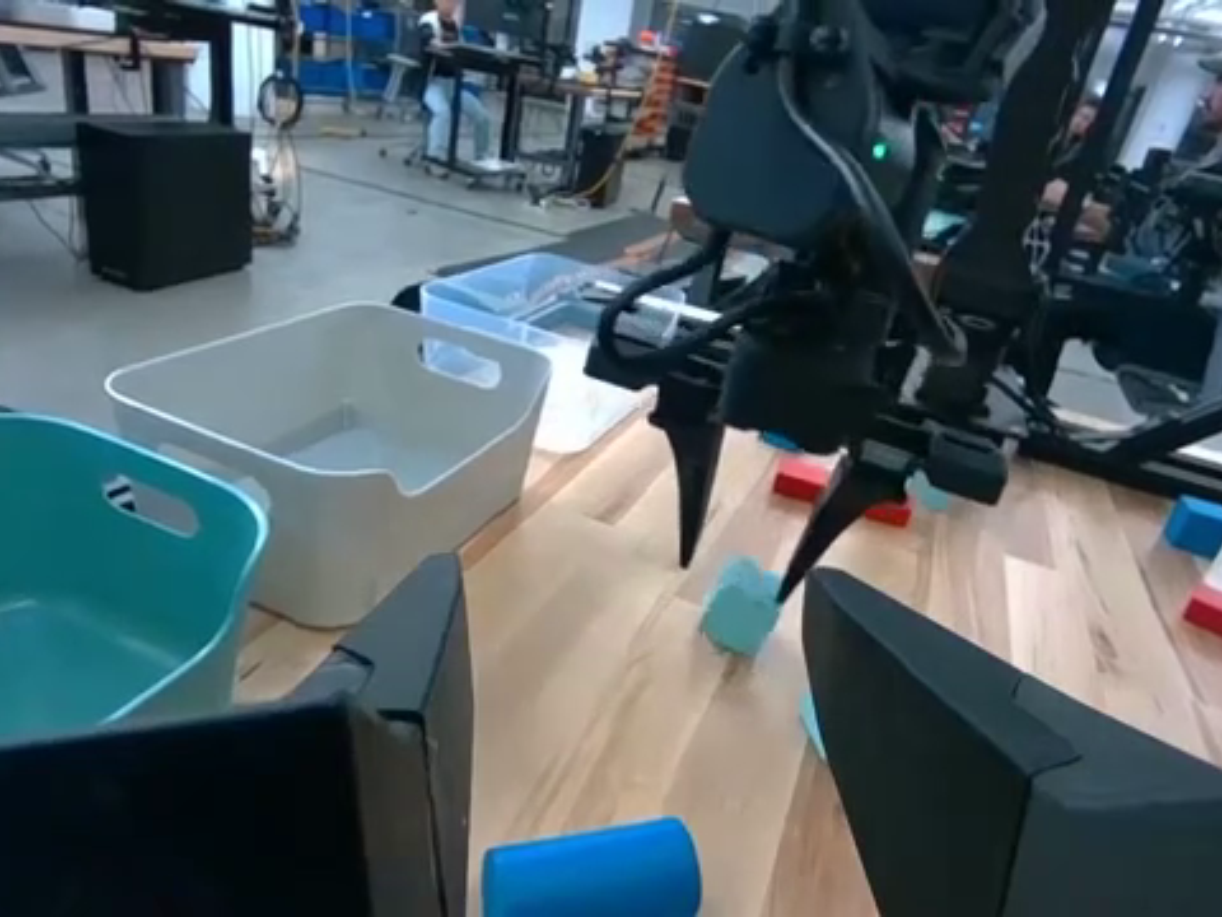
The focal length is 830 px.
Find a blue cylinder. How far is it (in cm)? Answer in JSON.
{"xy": [617, 869], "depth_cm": 23.8}
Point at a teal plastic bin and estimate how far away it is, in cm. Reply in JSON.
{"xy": [24, 615], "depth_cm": 31.6}
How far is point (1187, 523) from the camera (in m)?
0.570
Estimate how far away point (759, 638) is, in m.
0.383
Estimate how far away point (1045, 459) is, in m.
0.685
